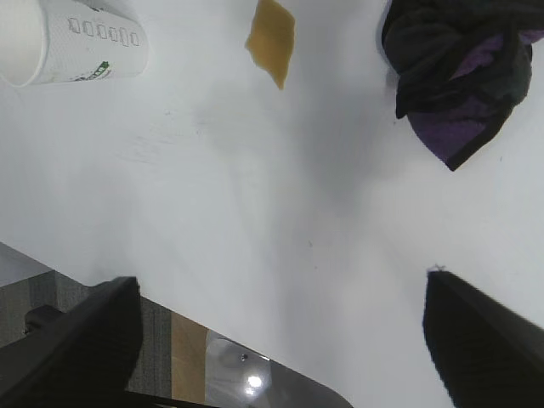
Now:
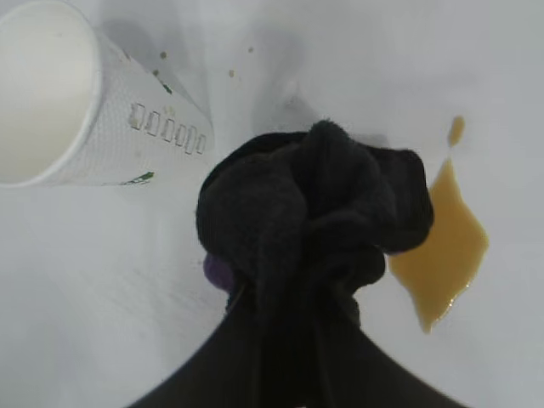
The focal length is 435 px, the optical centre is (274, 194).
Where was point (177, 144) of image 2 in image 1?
[113, 39]
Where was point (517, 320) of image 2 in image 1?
[321, 57]
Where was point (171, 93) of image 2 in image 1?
[98, 11]
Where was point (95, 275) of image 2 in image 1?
[118, 148]
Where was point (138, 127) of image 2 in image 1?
[78, 32]
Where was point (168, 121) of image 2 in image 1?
[99, 26]
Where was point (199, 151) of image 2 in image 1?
[135, 44]
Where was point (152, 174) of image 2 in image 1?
[107, 63]
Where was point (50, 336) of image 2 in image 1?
[109, 193]
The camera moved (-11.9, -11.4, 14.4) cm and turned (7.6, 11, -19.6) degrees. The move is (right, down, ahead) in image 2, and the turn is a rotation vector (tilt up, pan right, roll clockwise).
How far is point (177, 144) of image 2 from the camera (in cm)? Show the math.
Match in image 1: (113, 39)
Lens distortion: small
Corrected for the turn = (113, 39) rotated by (-7.6, -11, 19.6) degrees = (78, 31)
Parallax in y = 31 - 144 = -113 px
Pixels from centre = 31 - 194 = -163 px
Depth = (focal length × move down - pixels from centre × move ahead) / parallax = (435 × (-11.4) - (-163) × 14.4) / (-113) = (-4959 - (-2347.2)) / (-113) = -2611.8 / (-113) = 23.1 cm
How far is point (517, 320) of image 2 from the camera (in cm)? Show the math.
Match in image 1: (321, 57)
Lens distortion: small
Corrected for the turn = (321, 57) rotated by (-7.6, -11, 19.6) degrees = (271, 127)
Parallax in x = 271 - 517 = -246 px
Pixels from centre = 271 - 274 = -3 px
Depth = (focal length × move right - pixels from centre × move ahead) / parallax = (435 × (-11.9) - (-3) × 14.4) / (-246) = (-5176.5 - (-43.2)) / (-246) = -5133.3 / (-246) = 20.9 cm
